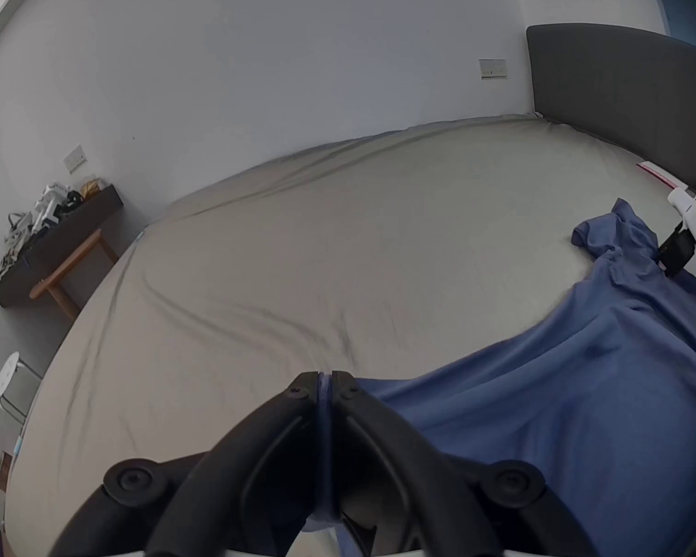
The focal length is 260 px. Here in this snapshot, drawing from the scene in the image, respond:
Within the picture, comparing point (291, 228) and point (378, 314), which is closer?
point (378, 314)

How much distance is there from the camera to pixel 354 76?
87.3 cm

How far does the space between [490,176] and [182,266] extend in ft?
2.529

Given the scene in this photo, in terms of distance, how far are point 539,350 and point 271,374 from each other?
298 millimetres

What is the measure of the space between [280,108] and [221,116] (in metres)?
0.260

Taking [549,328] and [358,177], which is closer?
[549,328]

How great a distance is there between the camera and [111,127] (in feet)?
2.440

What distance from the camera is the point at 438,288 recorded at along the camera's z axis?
336 millimetres

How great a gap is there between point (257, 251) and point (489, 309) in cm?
42.3

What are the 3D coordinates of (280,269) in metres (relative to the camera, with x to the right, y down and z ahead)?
(-0.116, -0.015, 0.441)

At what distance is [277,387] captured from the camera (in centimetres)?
27.3

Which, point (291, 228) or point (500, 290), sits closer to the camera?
point (500, 290)

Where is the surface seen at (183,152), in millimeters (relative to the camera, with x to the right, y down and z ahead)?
(-736, -569, 933)

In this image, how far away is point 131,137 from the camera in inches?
31.98

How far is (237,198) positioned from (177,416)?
2.384 ft

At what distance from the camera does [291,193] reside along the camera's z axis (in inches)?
28.07

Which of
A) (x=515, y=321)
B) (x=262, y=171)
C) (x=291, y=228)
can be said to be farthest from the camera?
(x=262, y=171)

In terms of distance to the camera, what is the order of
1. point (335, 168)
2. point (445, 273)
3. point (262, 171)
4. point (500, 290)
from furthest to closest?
1. point (262, 171)
2. point (335, 168)
3. point (445, 273)
4. point (500, 290)

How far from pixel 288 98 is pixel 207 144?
415mm

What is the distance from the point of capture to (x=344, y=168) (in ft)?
2.522

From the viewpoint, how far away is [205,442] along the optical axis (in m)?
0.228

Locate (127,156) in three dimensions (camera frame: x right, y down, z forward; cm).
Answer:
(-105.7, -58.1, 86.3)

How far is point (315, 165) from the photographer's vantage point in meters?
0.853
